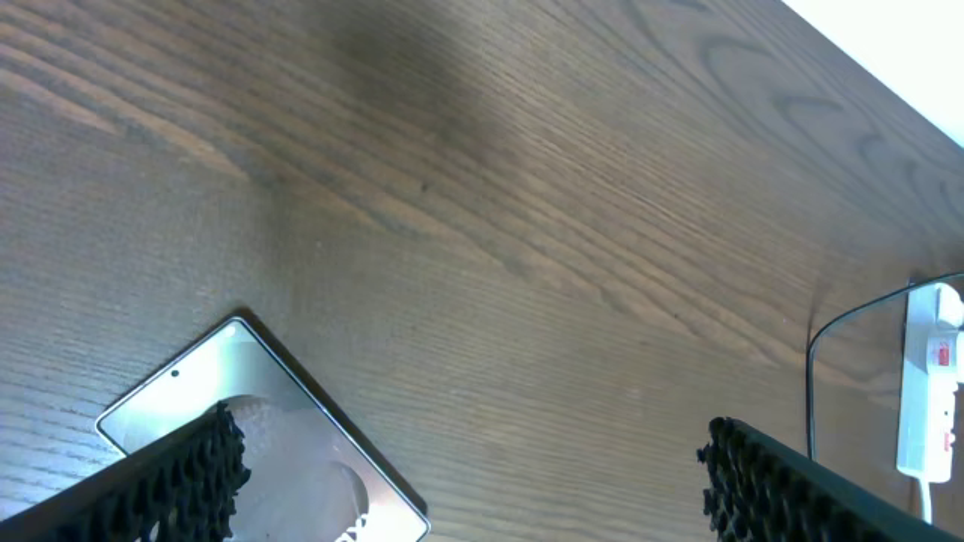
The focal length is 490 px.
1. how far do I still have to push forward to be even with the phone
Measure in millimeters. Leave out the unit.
110
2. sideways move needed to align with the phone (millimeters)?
left by 85
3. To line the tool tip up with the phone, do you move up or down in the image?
down
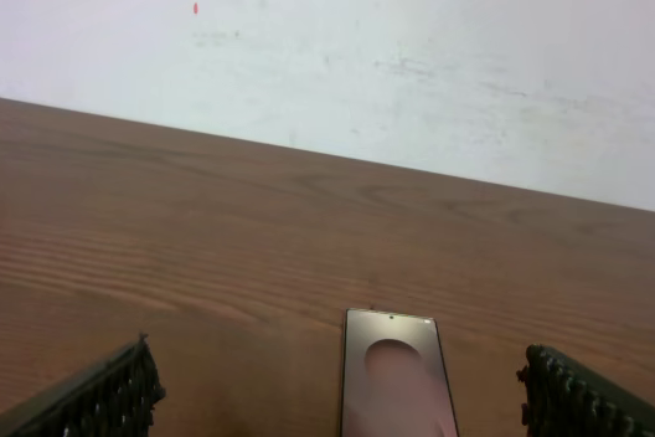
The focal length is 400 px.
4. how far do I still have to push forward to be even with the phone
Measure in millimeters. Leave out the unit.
123
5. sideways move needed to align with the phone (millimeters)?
right by 31
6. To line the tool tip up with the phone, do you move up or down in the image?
down
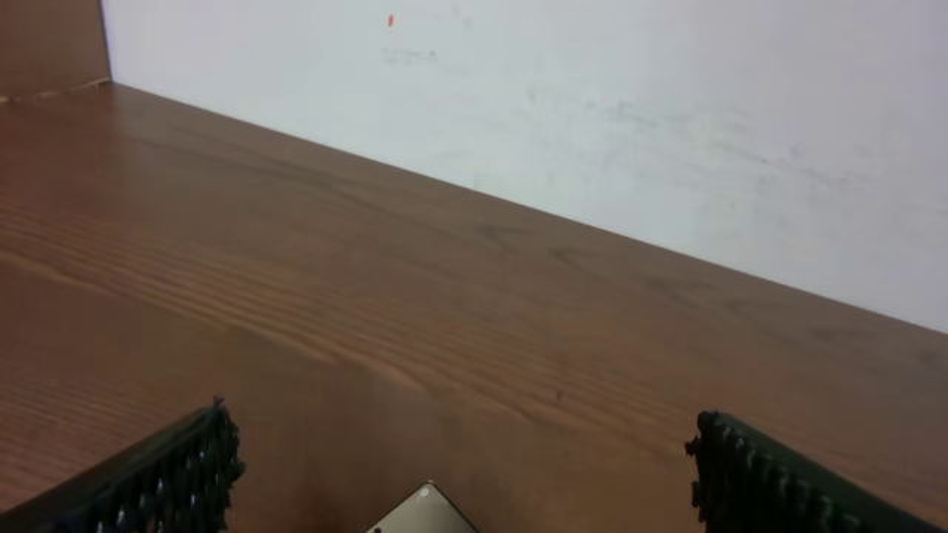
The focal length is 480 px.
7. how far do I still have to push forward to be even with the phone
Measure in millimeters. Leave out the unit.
98
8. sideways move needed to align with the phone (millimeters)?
left by 24
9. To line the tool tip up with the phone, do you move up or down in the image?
down
